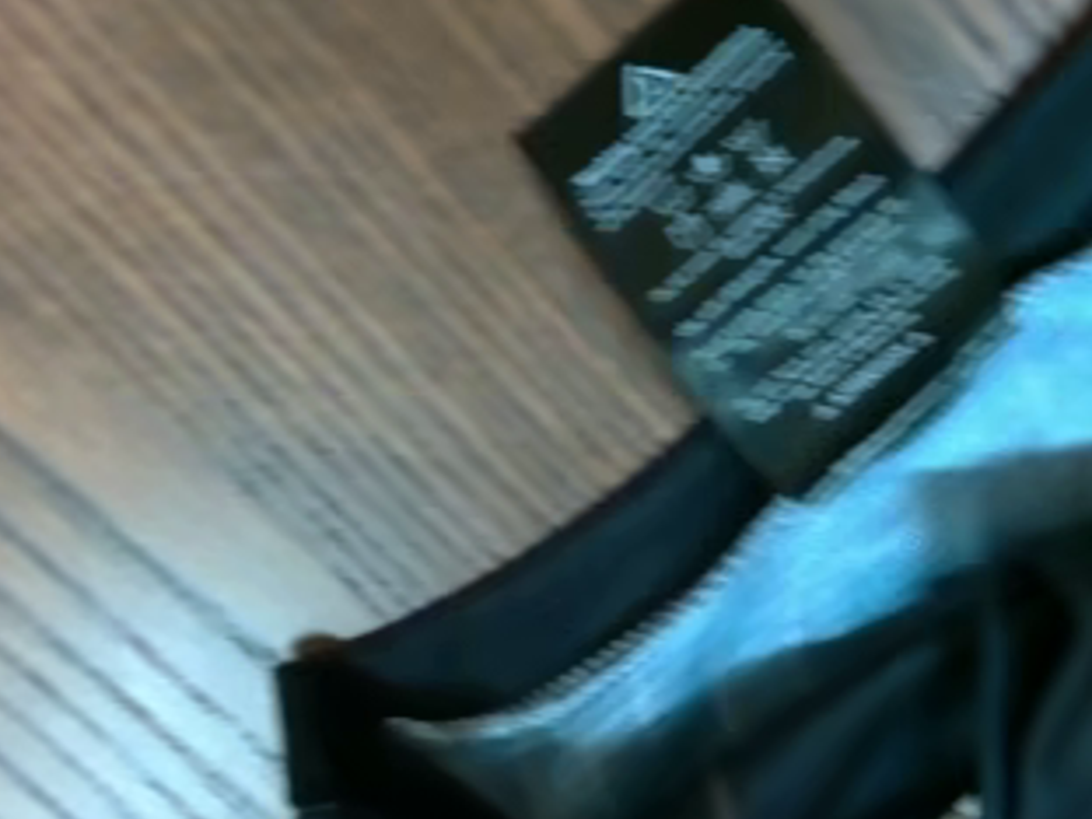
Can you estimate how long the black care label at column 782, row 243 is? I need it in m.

0.048 meters

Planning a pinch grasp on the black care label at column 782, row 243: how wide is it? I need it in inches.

1.2 inches

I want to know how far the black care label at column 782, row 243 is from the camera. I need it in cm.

12.3 centimeters

